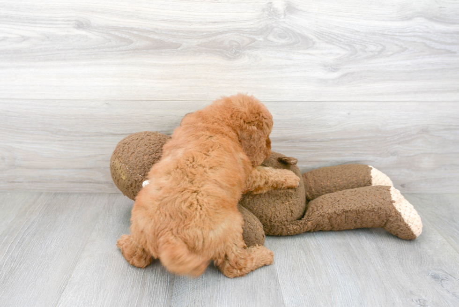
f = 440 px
What size is the stuffed teddy bear along its longest edge (inches)? Use a full sentence.
Answer:
Lengthwise, the stuffed teddy bear comes in at around 19.7 in.
How far does the stuffed teddy bear lie from the point of view of this shot (inches)? Use a full sentence.
Answer:
Relative to the camera, the stuffed teddy bear sits at a depth of 27.4 in.
